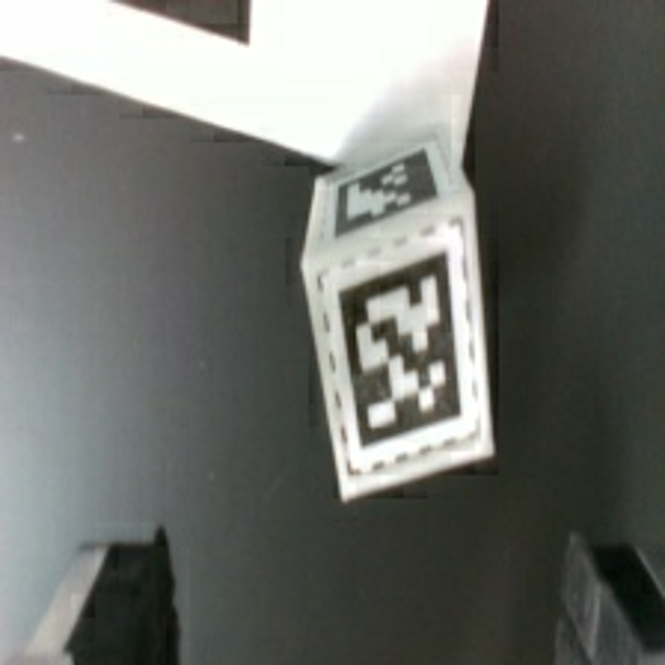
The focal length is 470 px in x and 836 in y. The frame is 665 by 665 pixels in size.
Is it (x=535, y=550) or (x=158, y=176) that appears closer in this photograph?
(x=158, y=176)

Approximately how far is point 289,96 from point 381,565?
0.263ft

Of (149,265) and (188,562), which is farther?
(188,562)

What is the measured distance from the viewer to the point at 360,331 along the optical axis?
0.087 metres

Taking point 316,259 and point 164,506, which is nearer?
point 316,259

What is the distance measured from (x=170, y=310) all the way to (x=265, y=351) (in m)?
0.025

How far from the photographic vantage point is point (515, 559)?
13.6 cm

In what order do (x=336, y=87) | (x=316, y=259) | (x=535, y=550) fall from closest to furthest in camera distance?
(x=316, y=259) → (x=336, y=87) → (x=535, y=550)

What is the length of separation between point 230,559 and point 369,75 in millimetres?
88

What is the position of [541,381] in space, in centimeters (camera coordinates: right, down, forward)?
(5.3, 0.8, 12.2)

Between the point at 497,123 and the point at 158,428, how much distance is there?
0.323 ft

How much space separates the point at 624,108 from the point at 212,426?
111 mm

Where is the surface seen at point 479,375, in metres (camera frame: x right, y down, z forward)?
(0.027, 0.005, 0.088)

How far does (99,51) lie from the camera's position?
10.7 cm

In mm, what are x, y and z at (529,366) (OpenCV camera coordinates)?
(50, 6, 121)

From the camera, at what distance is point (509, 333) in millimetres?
120

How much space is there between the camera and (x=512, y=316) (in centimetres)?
11.8

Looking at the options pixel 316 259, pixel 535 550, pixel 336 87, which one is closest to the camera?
pixel 316 259

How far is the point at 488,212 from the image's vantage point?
112mm

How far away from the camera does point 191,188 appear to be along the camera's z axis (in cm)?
11.3

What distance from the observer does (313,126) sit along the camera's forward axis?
0.356 ft

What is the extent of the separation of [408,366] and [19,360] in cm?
10.6

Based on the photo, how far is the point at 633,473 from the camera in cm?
12.8
